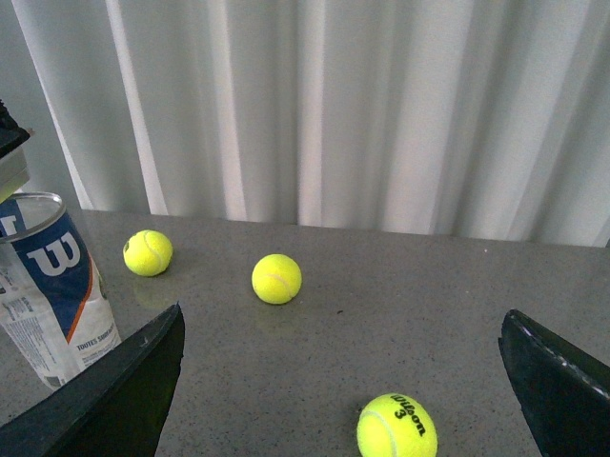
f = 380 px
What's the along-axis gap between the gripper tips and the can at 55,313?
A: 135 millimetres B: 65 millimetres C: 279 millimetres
A

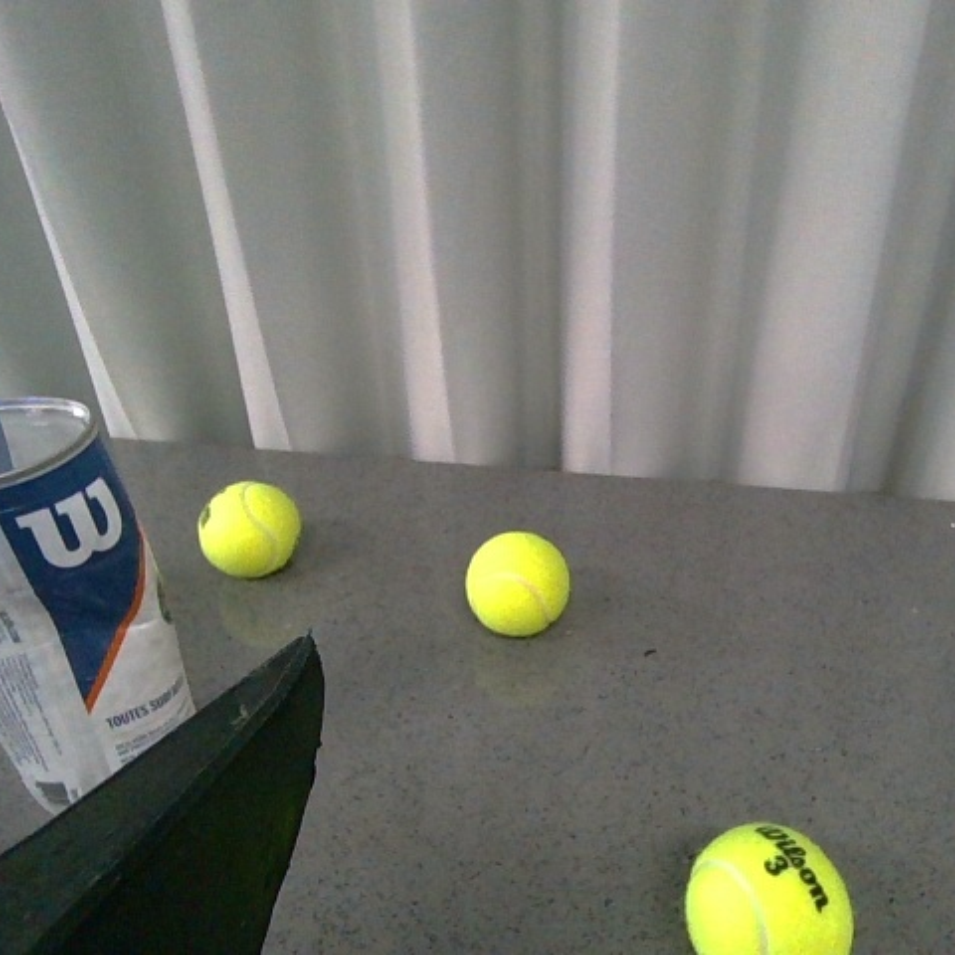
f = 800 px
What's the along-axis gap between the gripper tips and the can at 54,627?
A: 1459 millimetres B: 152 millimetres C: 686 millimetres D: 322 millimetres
B

